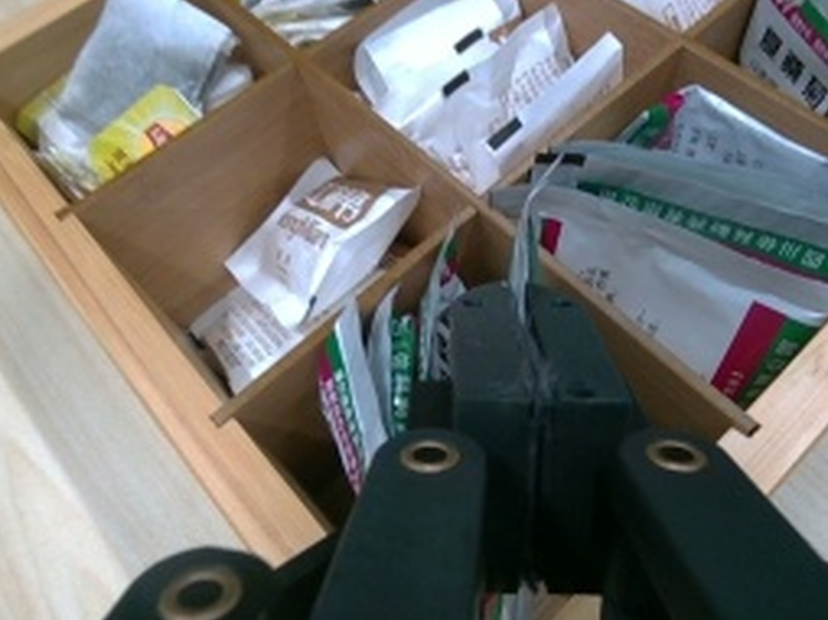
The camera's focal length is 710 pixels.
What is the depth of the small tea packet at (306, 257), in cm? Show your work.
Real span ≈ 4.1 cm
Edge pixels: (268, 302), (371, 183)
Apparent span = sqrt((371 - 268)^2 + (302 - 183)^2) = 157 px
Distance = focal length * real span / apparent span = 710 * 4.1 / 157 = 18.5 cm
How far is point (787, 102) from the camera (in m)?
0.163
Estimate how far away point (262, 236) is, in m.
0.209
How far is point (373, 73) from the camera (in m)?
0.198
